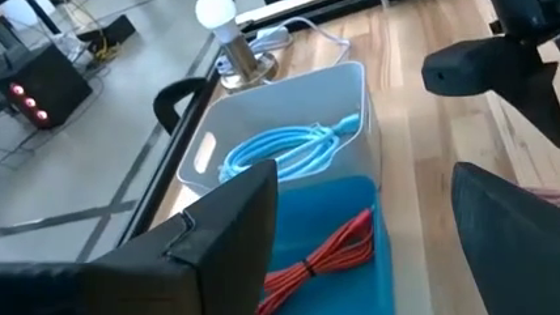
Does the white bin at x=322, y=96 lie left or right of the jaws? Left
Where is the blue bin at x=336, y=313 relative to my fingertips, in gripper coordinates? Left: 5 millimeters, down: 215 millimeters and forward: 173 millimeters
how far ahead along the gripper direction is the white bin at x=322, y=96 Approx. 390 millimeters
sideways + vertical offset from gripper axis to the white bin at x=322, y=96 Left: 21 millimeters and down: 97 millimeters
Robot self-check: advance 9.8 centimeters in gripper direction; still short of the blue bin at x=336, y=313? Yes
